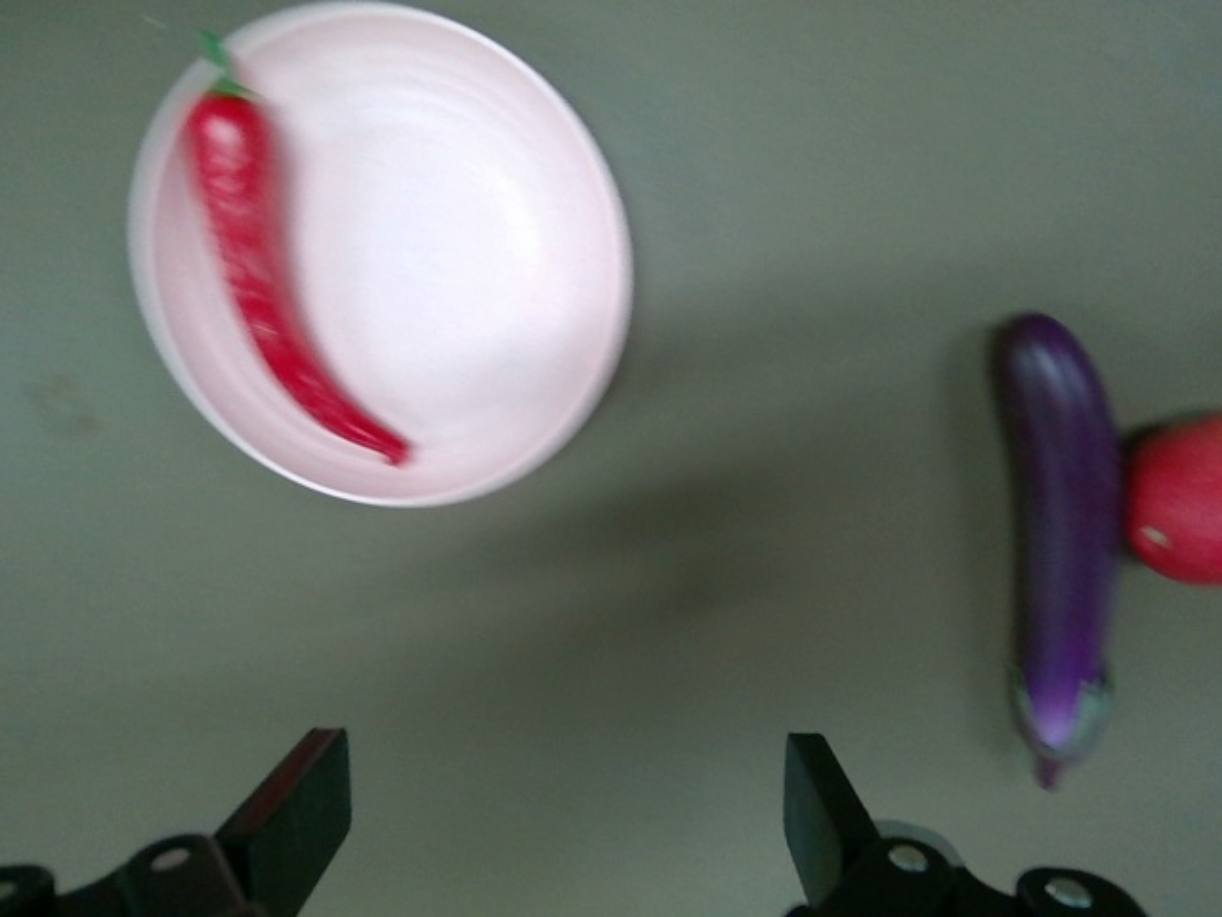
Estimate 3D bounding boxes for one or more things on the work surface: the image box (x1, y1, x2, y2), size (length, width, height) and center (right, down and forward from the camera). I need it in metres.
purple eggplant: [995, 313, 1123, 789], [0.247, 0.042, 0.037], [0.211, 0.055, 0.346] m

